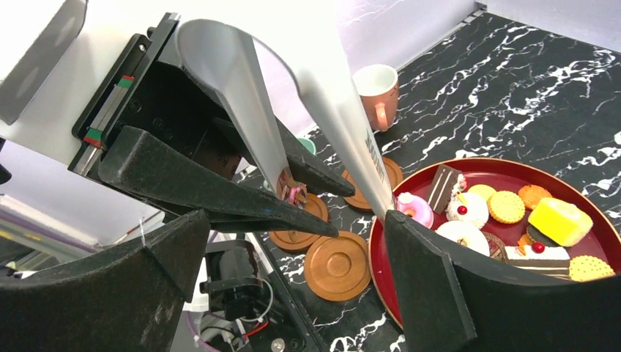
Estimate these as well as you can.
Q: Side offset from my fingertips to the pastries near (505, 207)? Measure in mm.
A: right 284 millimetres
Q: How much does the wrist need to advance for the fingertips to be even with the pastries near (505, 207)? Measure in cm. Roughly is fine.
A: 17 centimetres
